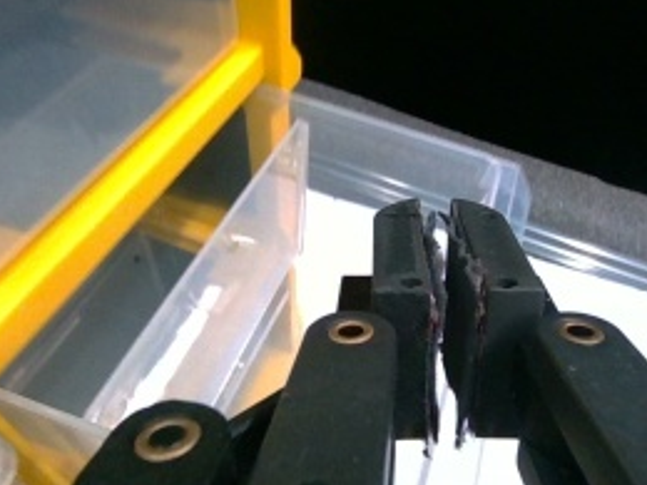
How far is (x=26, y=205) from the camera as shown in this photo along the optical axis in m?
0.117

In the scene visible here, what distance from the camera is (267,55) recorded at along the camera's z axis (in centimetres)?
17.5

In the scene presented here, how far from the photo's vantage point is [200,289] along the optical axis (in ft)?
0.492

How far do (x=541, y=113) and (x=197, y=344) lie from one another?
1124 millimetres

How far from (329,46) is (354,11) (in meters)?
0.107

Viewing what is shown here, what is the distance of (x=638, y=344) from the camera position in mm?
350

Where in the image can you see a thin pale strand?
[419, 483]

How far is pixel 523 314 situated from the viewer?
0.076m

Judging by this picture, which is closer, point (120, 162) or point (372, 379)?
point (372, 379)

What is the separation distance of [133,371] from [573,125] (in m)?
1.175

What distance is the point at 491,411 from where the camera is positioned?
8.1 cm

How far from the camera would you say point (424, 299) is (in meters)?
0.079

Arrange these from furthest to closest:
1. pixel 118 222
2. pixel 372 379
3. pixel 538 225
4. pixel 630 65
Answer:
pixel 538 225 > pixel 630 65 > pixel 118 222 > pixel 372 379

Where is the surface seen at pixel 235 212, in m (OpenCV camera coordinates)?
(-0.024, -0.008, 0.155)

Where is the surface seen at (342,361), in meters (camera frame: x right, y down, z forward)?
(0.003, 0.015, 0.068)

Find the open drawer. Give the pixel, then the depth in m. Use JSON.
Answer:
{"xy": [267, 217], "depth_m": 0.183}

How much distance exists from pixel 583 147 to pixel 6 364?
1.237m

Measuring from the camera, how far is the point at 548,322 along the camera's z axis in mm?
73

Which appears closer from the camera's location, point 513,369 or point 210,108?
point 513,369
